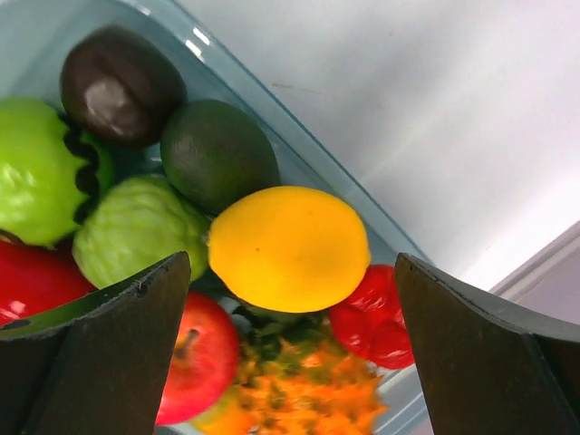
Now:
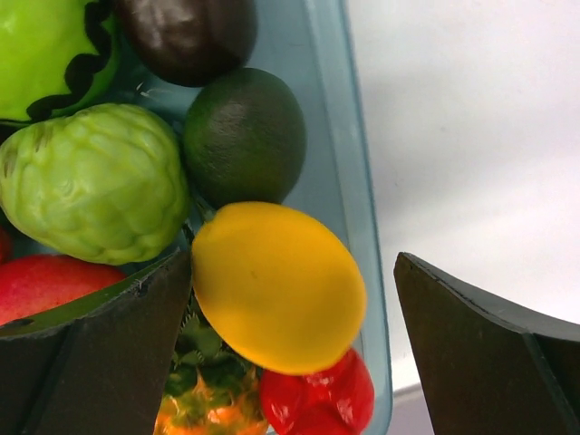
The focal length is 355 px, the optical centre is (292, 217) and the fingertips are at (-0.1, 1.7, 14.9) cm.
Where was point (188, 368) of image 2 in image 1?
[273, 336]
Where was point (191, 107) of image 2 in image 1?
[161, 157]
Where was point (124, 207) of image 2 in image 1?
[151, 250]
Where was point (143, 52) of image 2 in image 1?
[115, 140]
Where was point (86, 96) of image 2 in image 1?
[101, 190]
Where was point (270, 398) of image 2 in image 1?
[342, 334]
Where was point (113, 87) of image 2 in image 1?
[119, 170]
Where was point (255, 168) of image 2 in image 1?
[222, 175]
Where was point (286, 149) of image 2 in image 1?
[235, 149]
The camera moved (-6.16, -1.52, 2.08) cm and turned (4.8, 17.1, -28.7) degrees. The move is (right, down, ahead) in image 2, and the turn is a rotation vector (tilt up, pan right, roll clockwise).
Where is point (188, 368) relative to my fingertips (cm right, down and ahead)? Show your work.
In image 1: (273, 336)
Lens distortion: small
Corrected for the turn = (273, 336) rotated by (-4.8, -17.1, 28.7) degrees = (92, 326)
Disparity in x = 92 - 188 = -96 px
Pixels from centre = 92 - 292 = -200 px
Depth = (focal length * move right - pixels from centre * move ahead) / disparity = (355 * (-6.16) - (-200) * 2.08) / (-96) = (-2186.8 - (-416)) / (-96) = -1770.8 / (-96) = 18.4 cm
Right of the camera = (x - centre x) * depth / focal length = (188 - 292) * 18.4 / 355 = -5.4 cm
Down from the camera = (y - centre y) * depth / focal length = (368 - 217) * 18.4 / 355 = 7.8 cm
From the fingertips = (right, down, depth) - fingertips = (-5.4, 7.8, 18.4) - (-0.1, 1.7, 14.9) = (-5.3, 6.1, 3.5) cm
Between the fingers? no
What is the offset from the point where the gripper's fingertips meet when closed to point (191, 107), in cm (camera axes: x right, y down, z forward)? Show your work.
In image 1: (161, 157)
Lens distortion: small
Corrected for the turn = (161, 157) rotated by (-4.8, -17.1, 28.7) degrees = (78, 88)
Disparity in x = 78 - 191 = -113 px
Pixels from centre = 78 - 292 = -214 px
Depth = (focal length * move right - pixels from centre * move ahead) / disparity = (355 * (-6.16) - (-214) * 2.08) / (-113) = (-2186.8 - (-445.12)) / (-113) = -1741.68 / (-113) = 15.4 cm
Right of the camera = (x - centre x) * depth / focal length = (191 - 292) * 15.4 / 355 = -4.4 cm
Down from the camera = (y - centre y) * depth / focal length = (107 - 217) * 15.4 / 355 = -4.8 cm
From the fingertips = (right, down, depth) - fingertips = (-4.4, -4.8, 15.4) - (-0.1, 1.7, 14.9) = (-4.3, -6.5, 0.5) cm
Between the fingers? no
